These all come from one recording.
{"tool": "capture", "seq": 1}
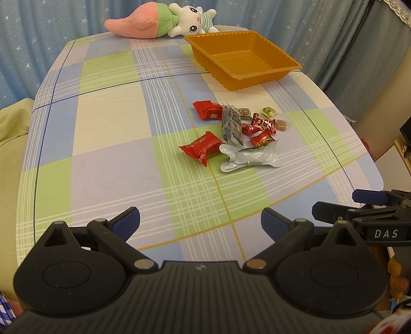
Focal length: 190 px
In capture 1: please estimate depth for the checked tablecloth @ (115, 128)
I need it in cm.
32.0 cm
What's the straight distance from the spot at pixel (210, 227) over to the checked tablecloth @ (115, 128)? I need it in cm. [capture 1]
23.5 cm
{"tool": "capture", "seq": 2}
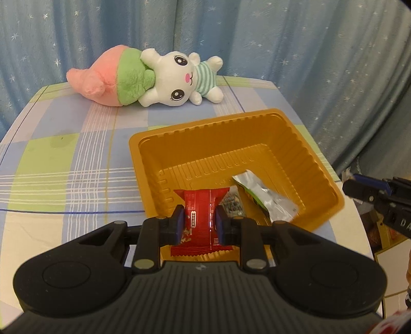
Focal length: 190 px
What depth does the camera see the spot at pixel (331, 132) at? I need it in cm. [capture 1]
40.1 cm
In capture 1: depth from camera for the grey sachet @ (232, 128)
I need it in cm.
30.8 cm
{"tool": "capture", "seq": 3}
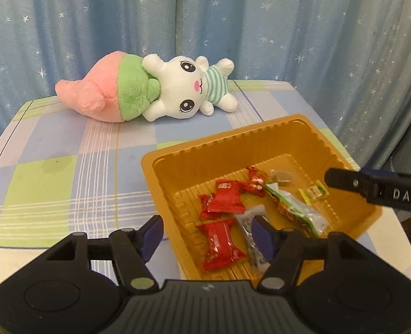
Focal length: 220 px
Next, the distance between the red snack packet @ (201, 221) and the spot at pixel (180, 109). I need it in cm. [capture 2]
32.0 cm
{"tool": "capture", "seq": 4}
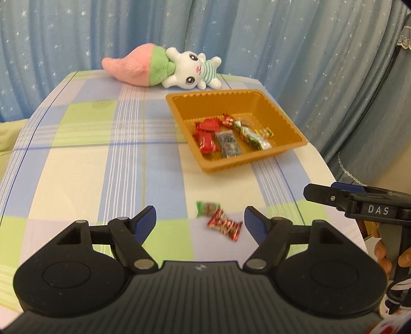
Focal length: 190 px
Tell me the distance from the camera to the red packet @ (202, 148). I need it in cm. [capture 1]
28.3 cm
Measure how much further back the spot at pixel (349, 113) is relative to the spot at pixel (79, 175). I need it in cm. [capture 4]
69.6 cm
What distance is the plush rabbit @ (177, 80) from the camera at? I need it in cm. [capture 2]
36.3 cm
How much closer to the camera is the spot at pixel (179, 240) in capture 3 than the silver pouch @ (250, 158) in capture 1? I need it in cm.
9.1 cm
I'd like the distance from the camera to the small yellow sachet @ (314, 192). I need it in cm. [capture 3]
31.4 cm
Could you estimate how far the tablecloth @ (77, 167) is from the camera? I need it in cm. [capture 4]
32.1 cm
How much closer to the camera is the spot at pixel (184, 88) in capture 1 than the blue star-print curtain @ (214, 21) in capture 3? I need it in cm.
14.0 cm
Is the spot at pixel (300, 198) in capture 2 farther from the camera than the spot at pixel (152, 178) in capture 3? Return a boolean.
true
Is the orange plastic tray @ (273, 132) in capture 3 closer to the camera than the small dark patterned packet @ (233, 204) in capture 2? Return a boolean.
false
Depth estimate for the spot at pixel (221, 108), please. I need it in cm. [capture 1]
34.9 cm
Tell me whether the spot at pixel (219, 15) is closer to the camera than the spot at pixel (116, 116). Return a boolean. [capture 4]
false
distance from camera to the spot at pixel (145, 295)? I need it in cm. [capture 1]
4.4 cm
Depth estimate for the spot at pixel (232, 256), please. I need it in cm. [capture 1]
23.3 cm
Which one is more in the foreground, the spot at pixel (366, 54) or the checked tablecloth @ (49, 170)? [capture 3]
the checked tablecloth @ (49, 170)
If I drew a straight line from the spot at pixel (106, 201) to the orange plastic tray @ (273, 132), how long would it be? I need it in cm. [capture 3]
27.4 cm
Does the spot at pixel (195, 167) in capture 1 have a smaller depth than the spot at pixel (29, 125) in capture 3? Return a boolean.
true
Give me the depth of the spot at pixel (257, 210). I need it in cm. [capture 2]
27.8 cm
